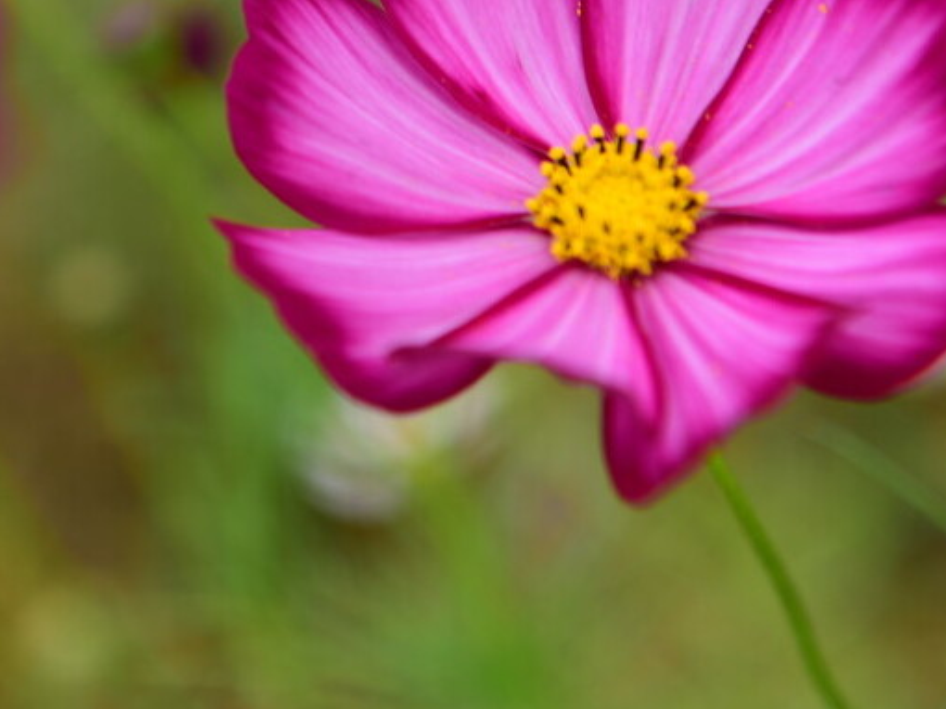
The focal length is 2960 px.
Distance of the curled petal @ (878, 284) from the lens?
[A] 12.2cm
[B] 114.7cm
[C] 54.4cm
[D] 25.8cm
D

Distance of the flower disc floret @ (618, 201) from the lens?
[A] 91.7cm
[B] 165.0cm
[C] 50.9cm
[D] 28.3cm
D

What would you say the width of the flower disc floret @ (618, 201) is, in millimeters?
14mm

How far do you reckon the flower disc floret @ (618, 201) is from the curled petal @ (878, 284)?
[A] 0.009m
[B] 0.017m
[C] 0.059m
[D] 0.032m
D

